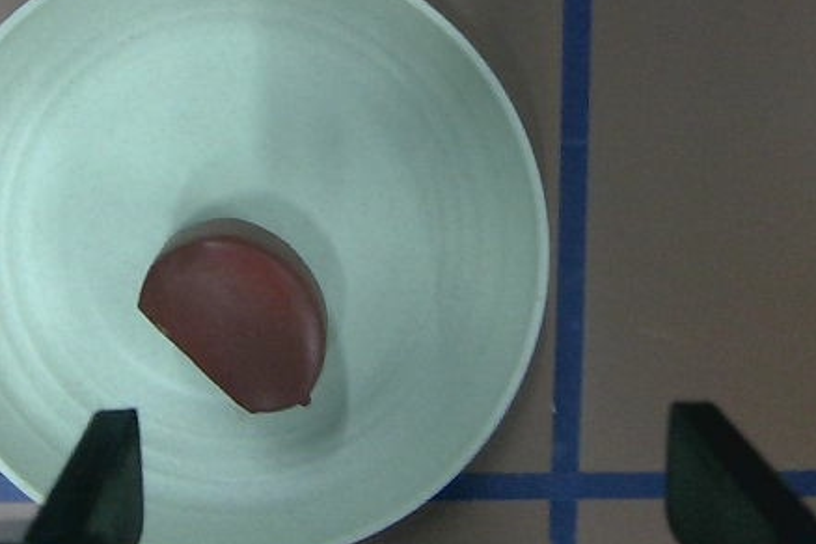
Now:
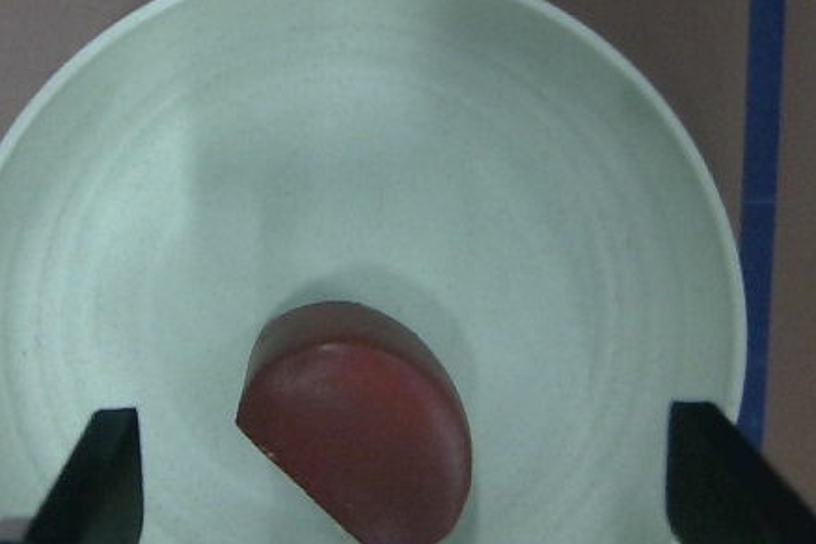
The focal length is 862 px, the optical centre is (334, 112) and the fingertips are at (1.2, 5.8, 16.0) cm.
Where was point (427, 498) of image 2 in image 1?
[290, 369]
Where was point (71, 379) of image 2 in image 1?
[14, 284]
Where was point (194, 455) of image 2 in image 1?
[113, 347]
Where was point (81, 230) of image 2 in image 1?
[21, 161]
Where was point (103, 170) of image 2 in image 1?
[38, 112]
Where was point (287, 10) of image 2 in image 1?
out of view
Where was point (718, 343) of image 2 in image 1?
[531, 258]
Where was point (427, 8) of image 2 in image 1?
out of view
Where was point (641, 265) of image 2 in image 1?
[474, 193]
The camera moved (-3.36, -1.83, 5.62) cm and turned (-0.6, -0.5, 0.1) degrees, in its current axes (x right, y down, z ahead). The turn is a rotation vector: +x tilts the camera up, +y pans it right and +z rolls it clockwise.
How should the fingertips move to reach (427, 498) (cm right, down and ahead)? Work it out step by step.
In image 1: (290, 369)
Lens distortion: small
With the camera's turn undone = (290, 369) rotated by (0.6, 0.5, -0.1) degrees = (298, 359)
Disparity in y = 359 - 498 = -139 px
Pixels from centre = 359 - 112 = 247 px
Depth = (focal length * move down - pixels from centre * move ahead) / disparity = (862 * (-1.83) - 247 * 5.62) / (-139) = (-1577.46 - 1388.14) / (-139) = -2965.6 / (-139) = 21.3 cm
Right of the camera = (x - centre x) * depth / focal length = (427 - 334) * 21.3 / 862 = 2.3 cm
Down from the camera = (y - centre y) * depth / focal length = (498 - 112) * 21.3 / 862 = 9.5 cm
From the fingertips = (right, down, depth) - fingertips = (2.3, 9.5, 21.3) - (1.2, 5.8, 16.0) = (1.1, 3.7, 5.3) cm
Would the fingertips close on that exact spot? no
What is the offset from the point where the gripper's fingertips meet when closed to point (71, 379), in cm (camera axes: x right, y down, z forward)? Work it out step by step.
In image 1: (14, 284)
Lens distortion: small
With the camera's turn undone = (14, 284) rotated by (0.6, 0.5, -0.1) degrees = (23, 275)
Disparity in y = 275 - 379 = -104 px
Pixels from centre = 275 - 112 = 163 px
Depth = (focal length * move down - pixels from centre * move ahead) / disparity = (862 * (-1.83) - 163 * 5.62) / (-104) = (-1577.46 - 916.06) / (-104) = -2493.52 / (-104) = 24.0 cm
Right of the camera = (x - centre x) * depth / focal length = (71 - 334) * 24.0 / 862 = -7.3 cm
Down from the camera = (y - centre y) * depth / focal length = (379 - 112) * 24.0 / 862 = 7.4 cm
From the fingertips = (right, down, depth) - fingertips = (-7.3, 7.4, 24.0) - (1.2, 5.8, 16.0) = (-8.5, 1.6, 8.0) cm
Would the fingertips close on that exact spot? no
